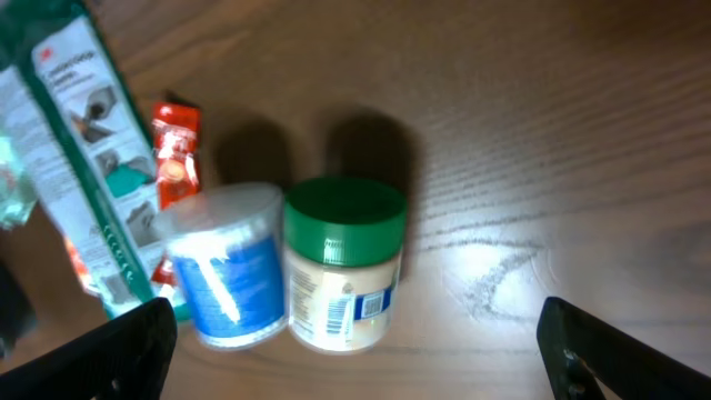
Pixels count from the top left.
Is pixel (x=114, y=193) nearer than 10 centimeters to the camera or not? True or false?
false
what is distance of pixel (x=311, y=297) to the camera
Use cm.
18.4 centimeters
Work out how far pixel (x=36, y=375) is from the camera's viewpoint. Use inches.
2.4 inches
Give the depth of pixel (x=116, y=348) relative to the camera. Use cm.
7.3 centimeters
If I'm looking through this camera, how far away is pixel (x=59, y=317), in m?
0.492 meters
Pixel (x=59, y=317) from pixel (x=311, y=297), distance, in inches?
19.9 inches
